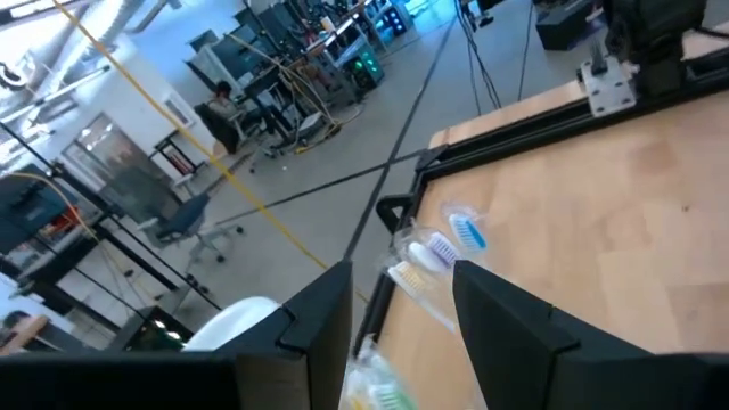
camera depth of the spot at (240, 72):
431 centimetres.
line length the spot at (584, 95) to the spot at (377, 183):
218 centimetres.
the spot at (584, 95) depth value:
58 centimetres.
depth diff the spot at (318, 116) - the spot at (328, 230):
191 centimetres.
the spot at (121, 131) observed depth:
502 centimetres.
the spot at (377, 183) vs the spot at (133, 157) farther:
The spot at (133, 157).
direct distance the spot at (133, 157)–the spot at (240, 72):
210 centimetres.
